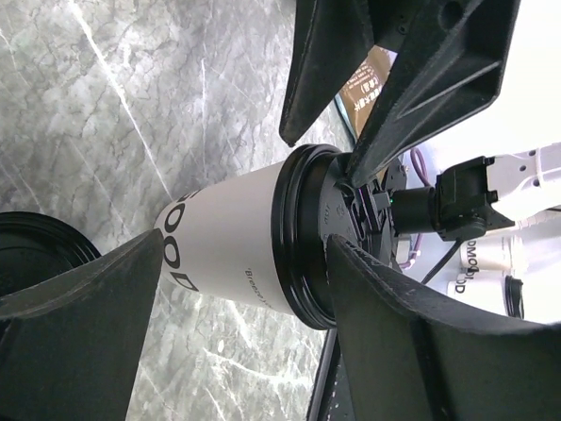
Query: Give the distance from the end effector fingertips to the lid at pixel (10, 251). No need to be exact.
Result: 0.11 m.
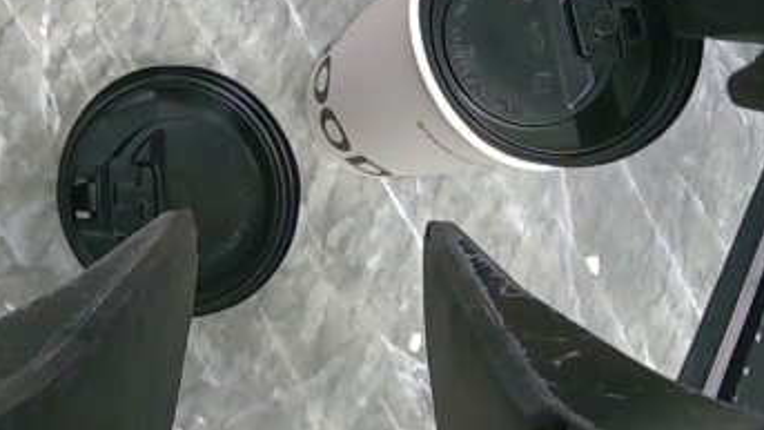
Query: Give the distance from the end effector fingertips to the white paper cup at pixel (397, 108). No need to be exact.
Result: 0.14 m.
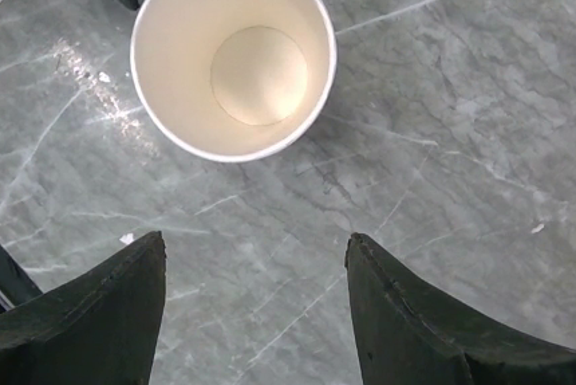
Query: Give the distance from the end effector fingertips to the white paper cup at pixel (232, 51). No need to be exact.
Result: 0.20 m.
